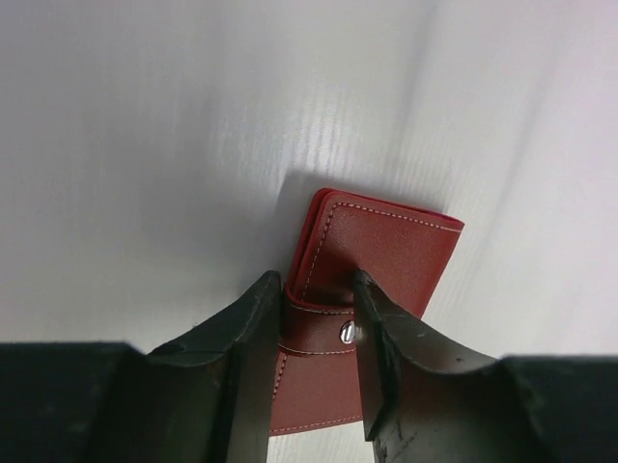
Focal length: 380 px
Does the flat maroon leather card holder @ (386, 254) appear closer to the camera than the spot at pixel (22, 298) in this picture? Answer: No.
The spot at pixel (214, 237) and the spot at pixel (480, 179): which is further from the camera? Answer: spot at pixel (480, 179)
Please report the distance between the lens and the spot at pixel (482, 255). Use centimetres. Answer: 20.5
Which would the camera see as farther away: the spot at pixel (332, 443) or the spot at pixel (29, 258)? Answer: spot at pixel (332, 443)
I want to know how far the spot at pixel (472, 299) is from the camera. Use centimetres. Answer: 21.7
